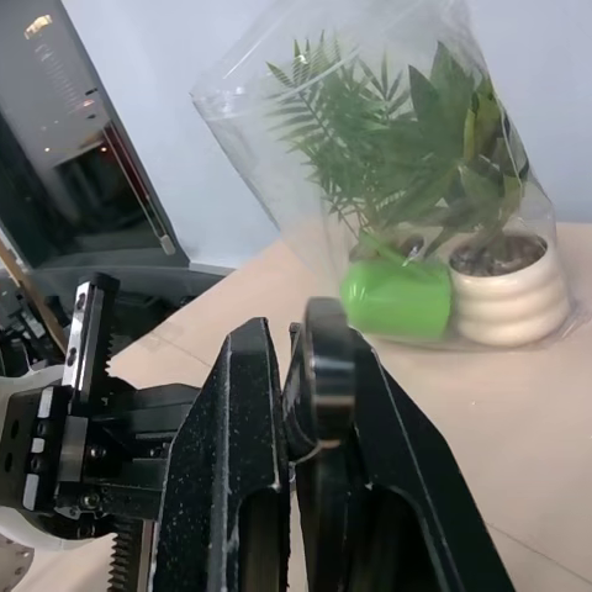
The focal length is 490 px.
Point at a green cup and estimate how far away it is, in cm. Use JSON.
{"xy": [392, 299], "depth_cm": 40.3}
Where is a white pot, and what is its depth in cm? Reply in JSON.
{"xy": [516, 308], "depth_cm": 37.9}
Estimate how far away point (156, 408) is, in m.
0.15
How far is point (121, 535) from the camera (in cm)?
16.2
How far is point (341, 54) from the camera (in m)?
0.33
